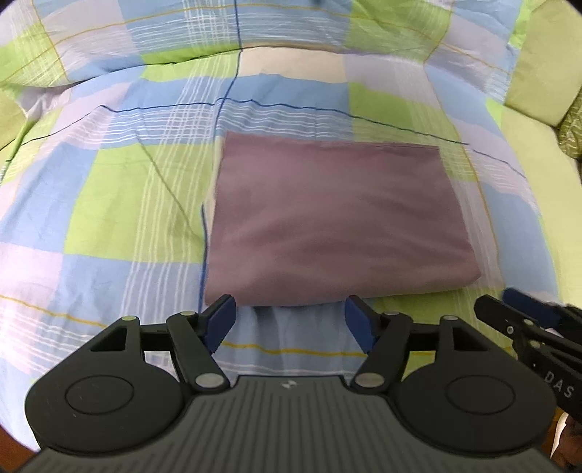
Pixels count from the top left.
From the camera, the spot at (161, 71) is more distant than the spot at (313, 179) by 71 millimeters.
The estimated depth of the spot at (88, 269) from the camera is 201 millimeters.
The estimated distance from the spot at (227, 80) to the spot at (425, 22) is 330 millimeters.
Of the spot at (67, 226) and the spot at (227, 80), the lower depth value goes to the spot at (67, 226).
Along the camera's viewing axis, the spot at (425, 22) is 291 millimeters out.
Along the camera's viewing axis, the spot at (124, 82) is 313 millimeters out.
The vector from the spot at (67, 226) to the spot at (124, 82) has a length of 251 millimeters.
